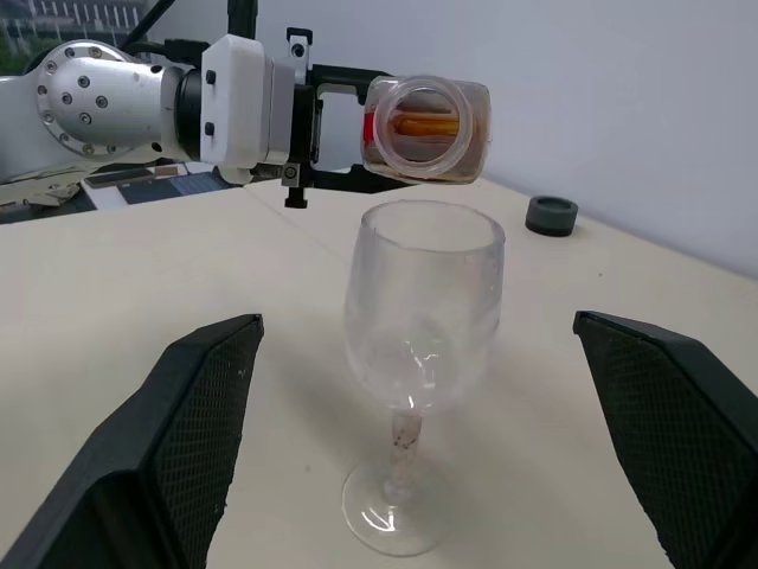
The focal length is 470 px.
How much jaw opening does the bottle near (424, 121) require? about 5 centimeters
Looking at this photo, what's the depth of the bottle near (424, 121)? about 19 centimeters
